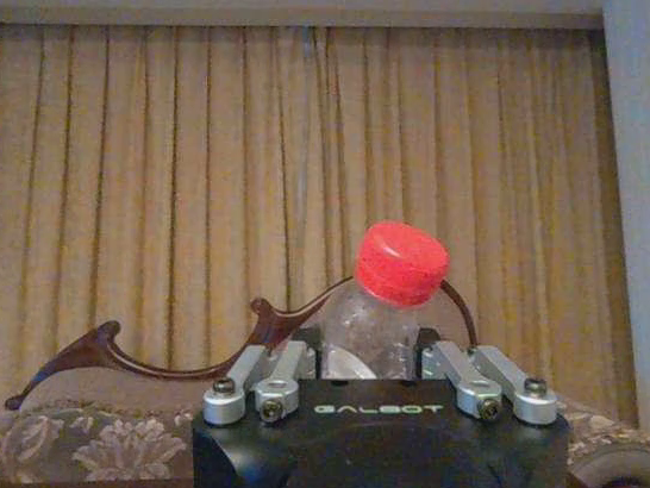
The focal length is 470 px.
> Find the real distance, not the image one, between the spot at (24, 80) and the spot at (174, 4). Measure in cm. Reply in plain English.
Straight-line distance, the spot at (24, 80) to the spot at (174, 4): 88.2 cm.
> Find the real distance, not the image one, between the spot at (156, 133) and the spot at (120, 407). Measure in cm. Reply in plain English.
Straight-line distance, the spot at (156, 133) to the spot at (120, 407): 132.7 cm.
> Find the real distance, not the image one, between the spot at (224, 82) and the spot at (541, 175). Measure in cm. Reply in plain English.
Straight-line distance, the spot at (224, 82) to the spot at (541, 175): 166.6 cm.
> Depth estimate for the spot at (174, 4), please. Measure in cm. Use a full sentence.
The spot at (174, 4) is at a depth of 206.3 cm.
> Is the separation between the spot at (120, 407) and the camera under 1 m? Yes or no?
No
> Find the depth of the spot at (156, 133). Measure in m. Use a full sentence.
The range from the camera to the spot at (156, 133) is 2.291 m.
